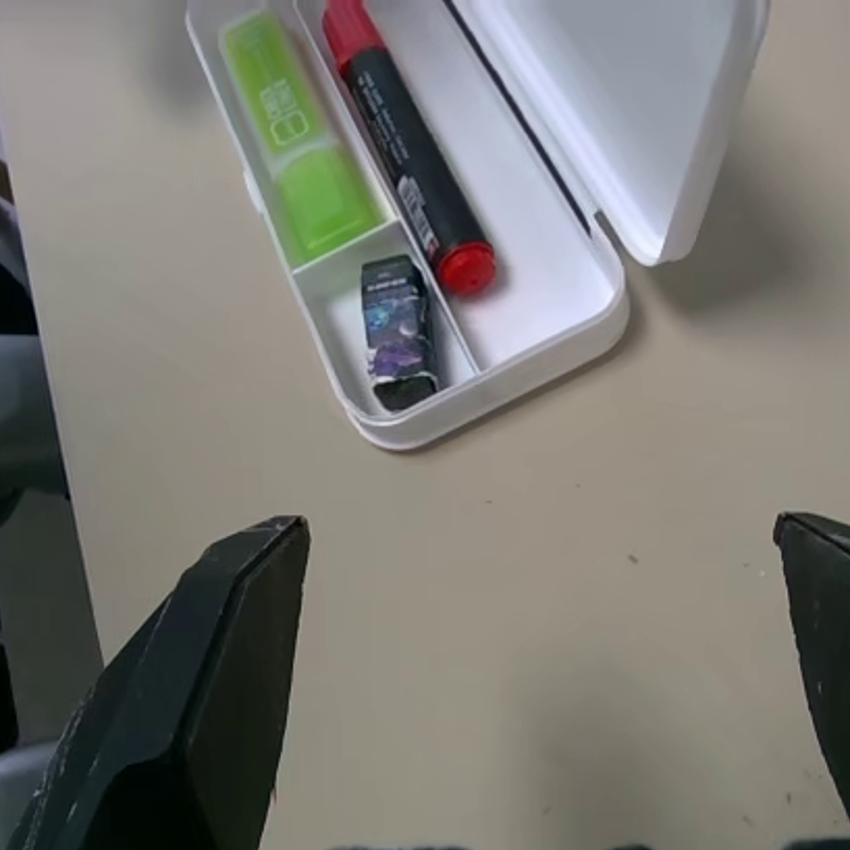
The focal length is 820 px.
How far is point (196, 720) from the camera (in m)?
0.08
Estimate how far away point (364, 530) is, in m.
0.22
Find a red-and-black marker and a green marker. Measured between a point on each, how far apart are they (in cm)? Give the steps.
Red-and-black marker: pixel (443, 223), depth ≈ 23.1 cm
Green marker: pixel (323, 192), depth ≈ 24.8 cm
Difference across the image ≈ 4.0 cm
Depth difference = 24.8 - 23.1 = 1.7 cm
Straight-line distance = √(difference across the image² + depth difference²) = √(4.0² + 1.7²) = 4.3 cm
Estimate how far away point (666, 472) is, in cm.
21.2
